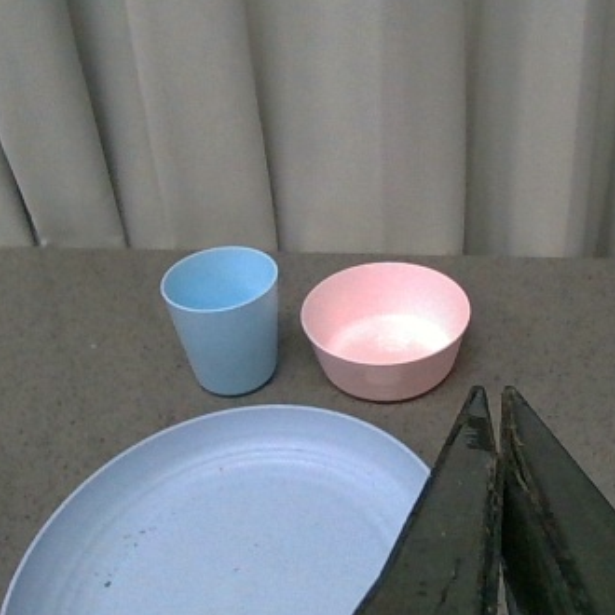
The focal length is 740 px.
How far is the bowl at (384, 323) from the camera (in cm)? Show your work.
Real size ~ 11.2 cm
Edges: (306, 332), (463, 332)
Apparent size = 463 - 306 = 157 px
Distance from the camera = focal length * real size / apparent size = 740 * 11.2 / 157 = 52.8 cm
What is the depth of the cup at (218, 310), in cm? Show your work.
Real size ~ 10.1 cm
Edges: (218, 248), (218, 394)
Apparent size = 394 - 248 = 146 px
Distance from the camera = focal length * real size / apparent size = 740 * 10.1 / 146 = 51.2 cm
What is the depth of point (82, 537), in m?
0.395
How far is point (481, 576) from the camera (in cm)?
6.6
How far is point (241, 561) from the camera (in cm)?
38.8
